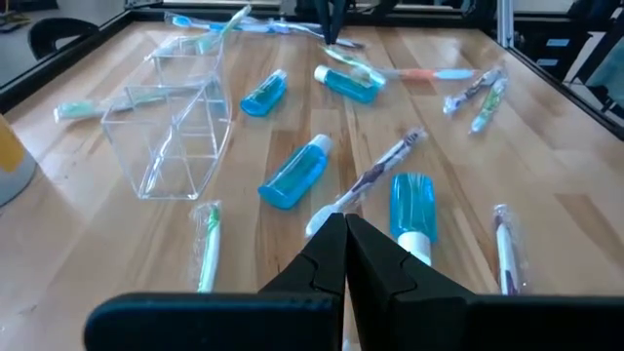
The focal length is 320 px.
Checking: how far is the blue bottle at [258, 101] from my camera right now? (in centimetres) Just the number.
38.6
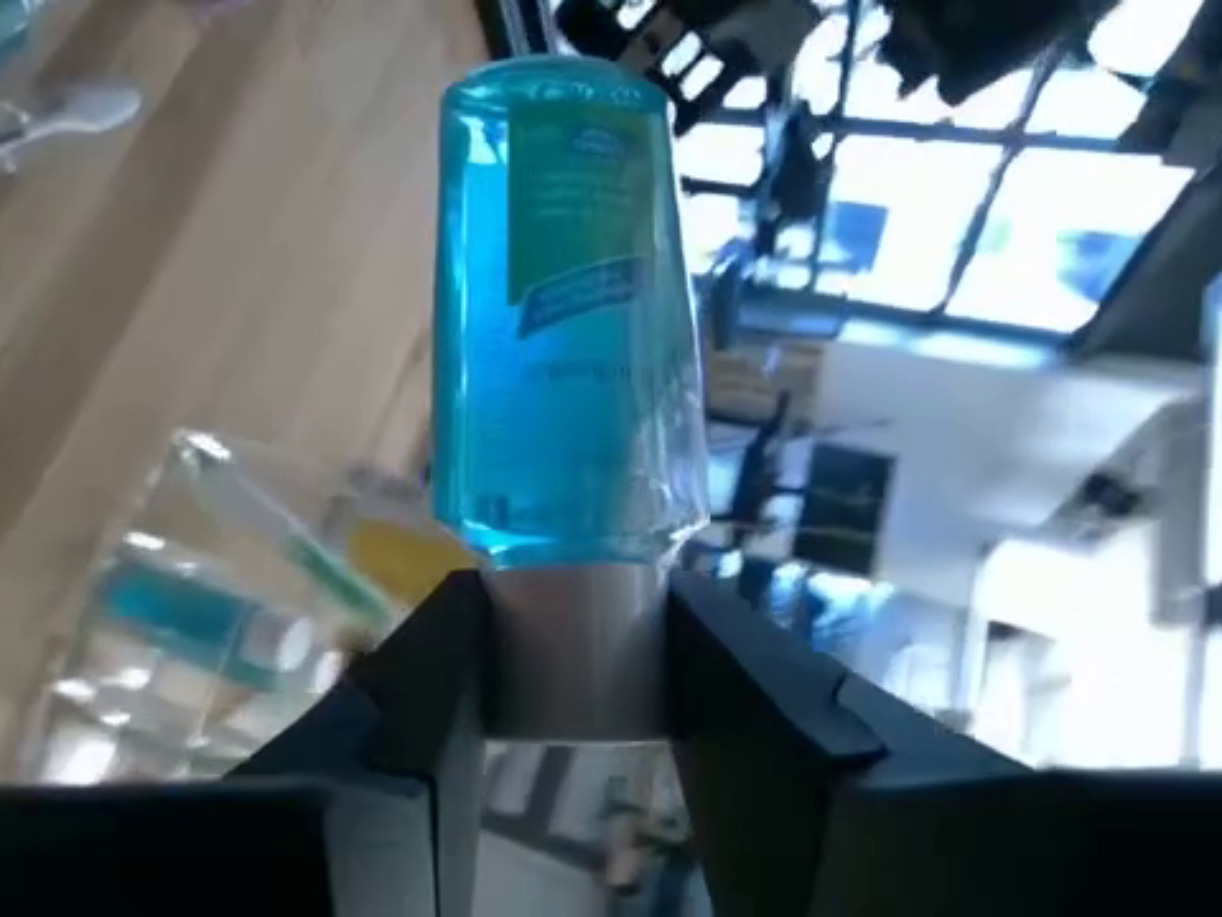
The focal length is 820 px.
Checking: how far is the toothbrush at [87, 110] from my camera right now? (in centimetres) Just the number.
30.4
